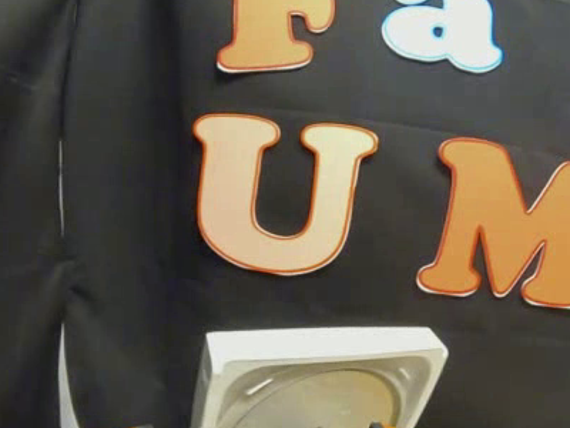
1. Depth reading at point (136, 267)? No need to be exact. Reply in plain English.
In this image, the depth of point (136, 267) is roughly 88 cm.
2. Depth reading at point (218, 24)? No need to be exact. Reply in plain English.
In this image, the depth of point (218, 24) is roughly 82 cm.
3. Depth reading at point (153, 313)? No need to be exact. Reply in plain English.
In this image, the depth of point (153, 313) is roughly 90 cm.
